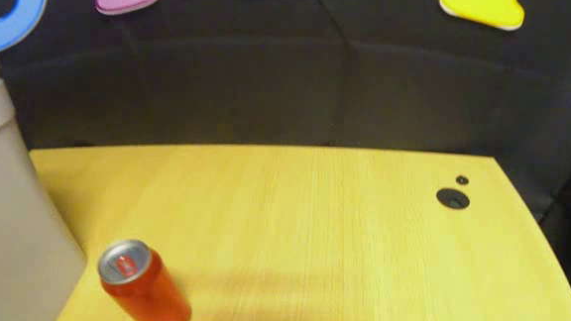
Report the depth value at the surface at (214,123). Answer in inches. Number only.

23

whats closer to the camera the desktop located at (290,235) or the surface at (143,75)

desktop located at (290,235)

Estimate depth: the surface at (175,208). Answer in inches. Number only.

19

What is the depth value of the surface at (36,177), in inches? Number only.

11

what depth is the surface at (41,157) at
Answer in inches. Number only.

25

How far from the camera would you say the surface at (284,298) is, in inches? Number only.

13

